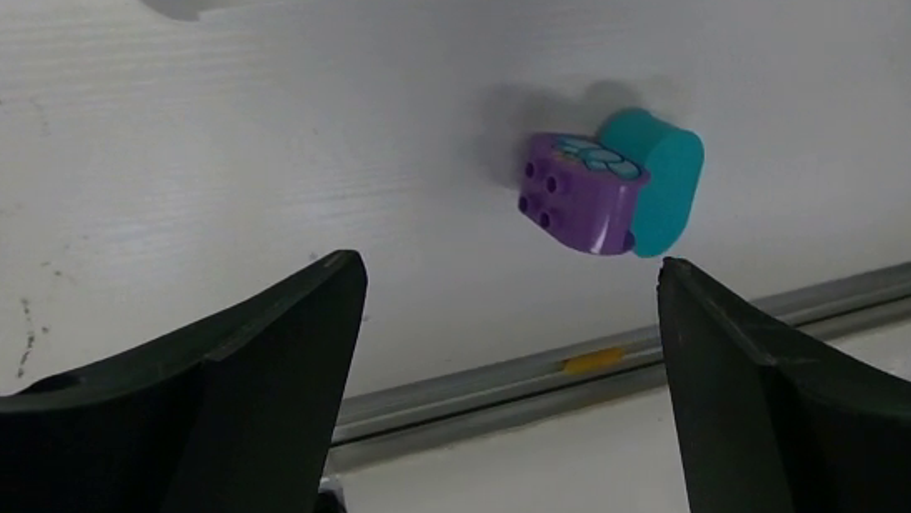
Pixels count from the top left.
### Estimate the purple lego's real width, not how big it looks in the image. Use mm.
50 millimetres

